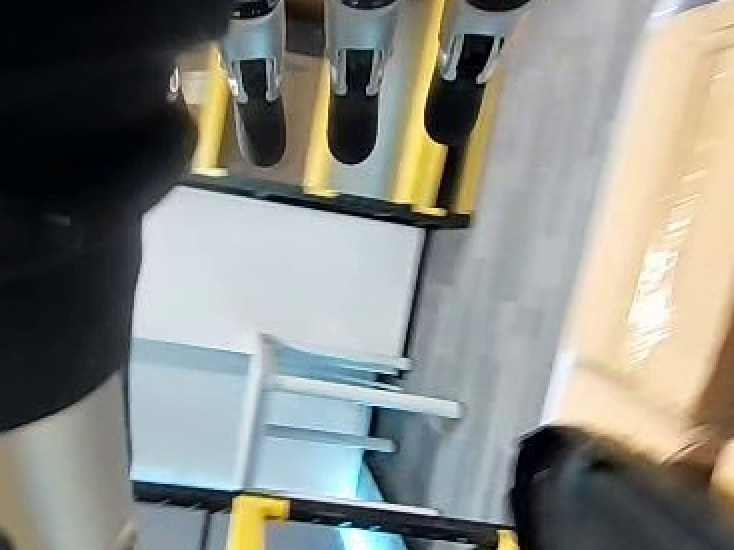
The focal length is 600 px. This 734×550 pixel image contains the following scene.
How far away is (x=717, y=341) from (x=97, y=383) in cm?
35.5

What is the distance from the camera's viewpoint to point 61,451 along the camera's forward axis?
8.0 cm

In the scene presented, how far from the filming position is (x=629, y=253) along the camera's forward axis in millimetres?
442

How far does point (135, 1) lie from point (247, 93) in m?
0.107

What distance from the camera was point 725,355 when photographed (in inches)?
13.83

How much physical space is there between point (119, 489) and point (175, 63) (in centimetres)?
6.8

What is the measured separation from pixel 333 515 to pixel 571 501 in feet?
2.404

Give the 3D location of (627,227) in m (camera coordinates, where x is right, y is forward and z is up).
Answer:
(0.184, 0.451, 0.035)

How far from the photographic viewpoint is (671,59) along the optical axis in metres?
0.436

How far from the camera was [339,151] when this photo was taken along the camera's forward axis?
19.2 centimetres

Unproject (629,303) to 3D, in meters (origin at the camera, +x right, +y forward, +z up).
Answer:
(0.177, 0.432, -0.018)

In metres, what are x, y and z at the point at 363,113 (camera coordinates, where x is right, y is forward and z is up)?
(-0.001, 0.177, 0.048)

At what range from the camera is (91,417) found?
3.19 inches

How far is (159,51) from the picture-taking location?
2.33 inches

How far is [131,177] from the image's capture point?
0.064 meters

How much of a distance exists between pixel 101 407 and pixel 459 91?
0.126 metres

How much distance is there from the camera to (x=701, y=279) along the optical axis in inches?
14.62
